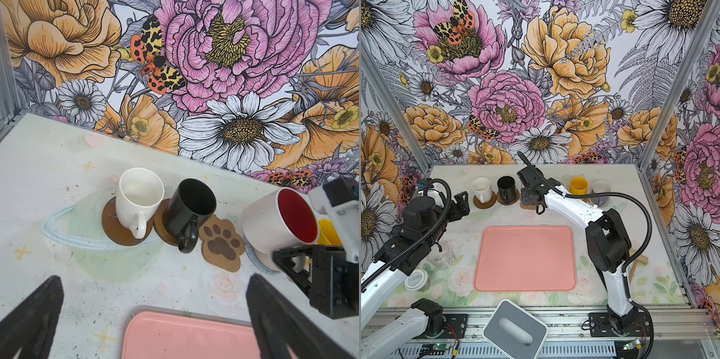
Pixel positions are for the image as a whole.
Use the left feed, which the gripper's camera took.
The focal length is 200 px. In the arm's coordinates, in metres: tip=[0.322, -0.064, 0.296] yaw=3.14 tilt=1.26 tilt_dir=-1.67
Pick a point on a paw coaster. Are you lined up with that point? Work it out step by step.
Paw coaster: pixel (221, 245)
Going straight down, the gripper lands at: (96, 356)
Gap right in the picture: about 0.241 m
Gap up in the picture: about 0.180 m
Picture right, in the arm's axes = (cos(yaw), sin(yaw)) = (cos(3.14), sin(3.14)) = (-1.000, 0.002)
Picture up, in the arm's axes = (-sin(yaw), cos(yaw)) = (-0.002, -1.000)
Move = gap right * picture right + gap up * picture up = 0.241 * (-1.000, 0.002) + 0.180 * (-0.002, -1.000) = (-0.241, -0.180) m
New position = tip + move = (0.322, -0.064) + (-0.241, -0.180) = (0.081, -0.244) m
Distance to move = sqrt((-0.241)^2 + (-0.180)^2) = 0.301 m
Lined up (within 0.02 m)? 0.301 >= 0.02, so no
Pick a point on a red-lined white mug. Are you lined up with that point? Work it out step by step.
Red-lined white mug: pixel (277, 223)
Going straight down, the gripper lands at: (96, 356)
Gap right in the picture: about 0.214 m
Gap up in the picture: about 0.123 m
Picture right, in the arm's axes = (cos(yaw), sin(yaw)) = (cos(3.14), sin(3.14)) = (-1.000, 0.002)
Picture up, in the arm's axes = (-sin(yaw), cos(yaw)) = (-0.002, -1.000)
Move = gap right * picture right + gap up * picture up = 0.214 * (-1.000, 0.002) + 0.123 * (-0.002, -1.000) = (-0.214, -0.123) m
New position = tip + move = (0.322, -0.064) + (-0.214, -0.123) = (0.108, -0.187) m
Distance to move = sqrt((-0.214)^2 + (-0.123)^2) = 0.247 m
Lined up (within 0.02 m)? 0.247 >= 0.02, so no
